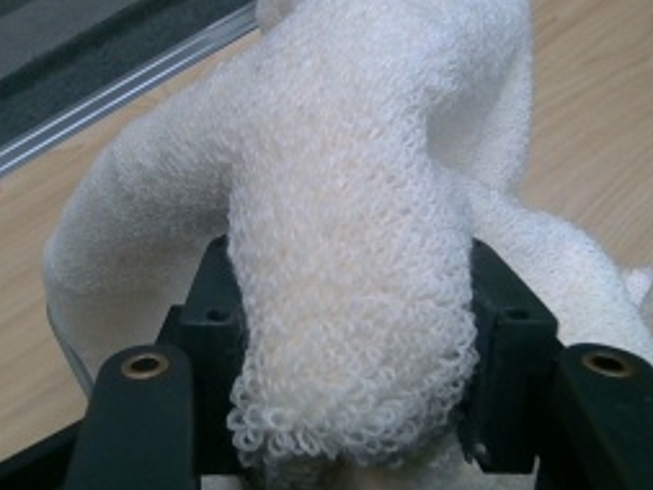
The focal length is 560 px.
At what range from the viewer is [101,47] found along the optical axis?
1.352 m

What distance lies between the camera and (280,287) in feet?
0.265

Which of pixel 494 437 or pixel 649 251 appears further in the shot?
pixel 649 251

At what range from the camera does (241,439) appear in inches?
3.01

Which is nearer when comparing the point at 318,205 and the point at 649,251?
the point at 318,205

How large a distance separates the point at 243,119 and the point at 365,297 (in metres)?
0.036

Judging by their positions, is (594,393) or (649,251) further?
(649,251)

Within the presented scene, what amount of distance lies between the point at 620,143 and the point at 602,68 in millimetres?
83

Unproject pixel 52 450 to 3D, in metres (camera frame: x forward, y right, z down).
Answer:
(0.065, -0.033, 0.025)

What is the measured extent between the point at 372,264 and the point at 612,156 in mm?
477

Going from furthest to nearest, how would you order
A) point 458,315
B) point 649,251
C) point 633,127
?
point 633,127, point 649,251, point 458,315

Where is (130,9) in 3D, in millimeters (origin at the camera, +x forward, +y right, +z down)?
(1393, -505, -608)

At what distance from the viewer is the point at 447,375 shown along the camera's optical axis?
78 mm

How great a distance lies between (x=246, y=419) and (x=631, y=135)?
1.688 ft

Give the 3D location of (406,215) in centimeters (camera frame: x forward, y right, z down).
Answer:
(8.2, 1.1, -0.4)

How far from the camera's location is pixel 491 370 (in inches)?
3.05

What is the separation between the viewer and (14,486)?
62 mm

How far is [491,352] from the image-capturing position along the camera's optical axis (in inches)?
3.04

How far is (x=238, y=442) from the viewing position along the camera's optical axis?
0.077 meters

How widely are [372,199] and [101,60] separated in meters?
1.446

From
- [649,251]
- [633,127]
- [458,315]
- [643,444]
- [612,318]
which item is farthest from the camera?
[633,127]

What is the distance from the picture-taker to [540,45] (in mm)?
544

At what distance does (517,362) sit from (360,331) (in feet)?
0.070
